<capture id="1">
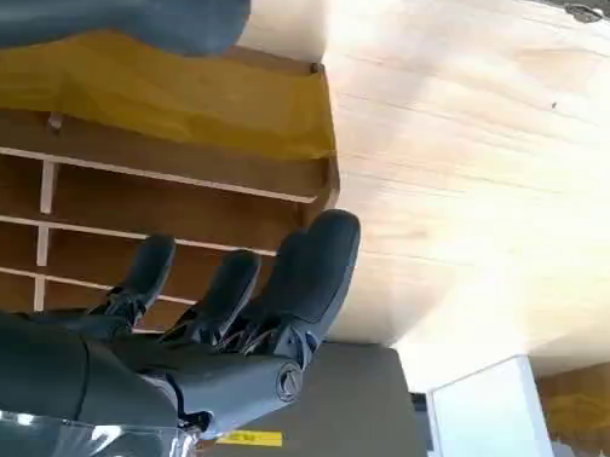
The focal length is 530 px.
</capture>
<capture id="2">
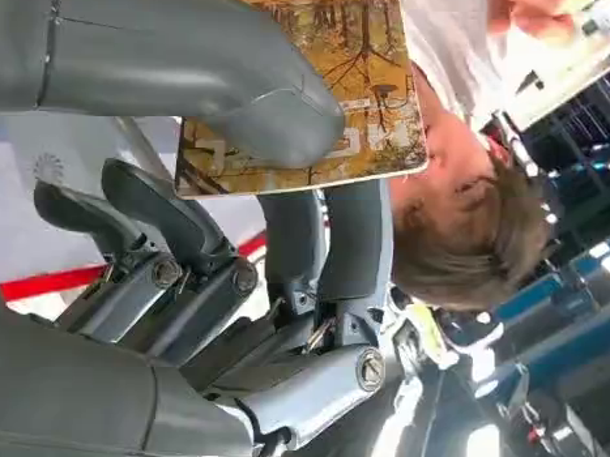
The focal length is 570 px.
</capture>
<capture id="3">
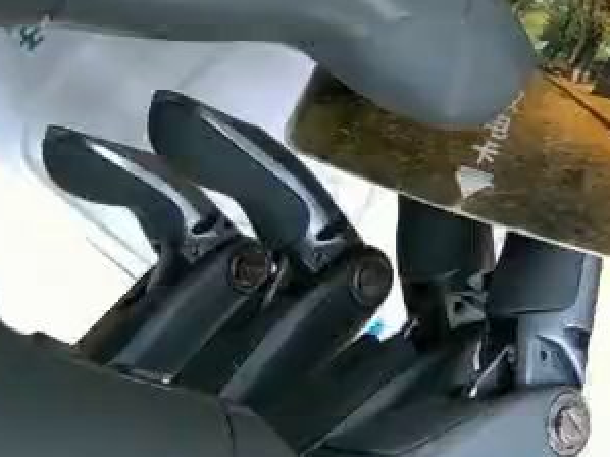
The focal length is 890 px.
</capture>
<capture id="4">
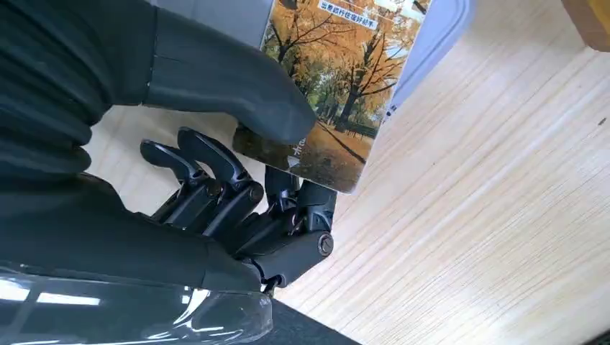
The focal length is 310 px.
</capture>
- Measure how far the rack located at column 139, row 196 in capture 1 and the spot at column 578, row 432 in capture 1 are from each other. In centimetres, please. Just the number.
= 64.9
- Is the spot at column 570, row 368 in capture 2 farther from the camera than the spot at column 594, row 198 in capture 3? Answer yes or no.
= Yes
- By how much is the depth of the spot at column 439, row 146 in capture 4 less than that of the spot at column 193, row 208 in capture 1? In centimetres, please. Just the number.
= 4.1
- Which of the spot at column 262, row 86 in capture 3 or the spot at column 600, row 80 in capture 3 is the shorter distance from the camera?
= spot at column 600, row 80 in capture 3
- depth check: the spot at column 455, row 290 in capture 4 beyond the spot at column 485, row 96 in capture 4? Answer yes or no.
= Yes
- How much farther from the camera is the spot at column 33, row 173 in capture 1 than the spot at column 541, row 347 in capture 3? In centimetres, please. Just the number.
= 6.0
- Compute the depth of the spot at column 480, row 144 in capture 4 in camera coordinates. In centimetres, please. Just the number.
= 17.4
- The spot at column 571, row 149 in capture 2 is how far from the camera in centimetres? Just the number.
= 599.2
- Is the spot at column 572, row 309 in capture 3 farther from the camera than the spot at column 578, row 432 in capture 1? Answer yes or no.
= No
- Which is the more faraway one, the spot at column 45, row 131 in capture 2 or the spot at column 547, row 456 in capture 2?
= spot at column 547, row 456 in capture 2
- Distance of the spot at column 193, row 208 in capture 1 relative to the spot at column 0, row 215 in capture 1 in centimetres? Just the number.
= 7.2
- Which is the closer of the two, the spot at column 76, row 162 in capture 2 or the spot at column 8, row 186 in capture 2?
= spot at column 76, row 162 in capture 2
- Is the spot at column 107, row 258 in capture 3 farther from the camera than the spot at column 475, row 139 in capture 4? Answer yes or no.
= Yes
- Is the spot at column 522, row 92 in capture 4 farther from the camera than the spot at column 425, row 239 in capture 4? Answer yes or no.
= No
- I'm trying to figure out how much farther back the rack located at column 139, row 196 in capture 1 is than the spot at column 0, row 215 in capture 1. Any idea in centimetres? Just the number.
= 3.0
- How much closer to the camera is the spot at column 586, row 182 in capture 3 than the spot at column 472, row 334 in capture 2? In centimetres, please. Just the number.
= 203.4
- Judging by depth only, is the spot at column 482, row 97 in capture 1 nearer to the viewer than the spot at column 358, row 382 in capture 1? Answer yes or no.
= Yes
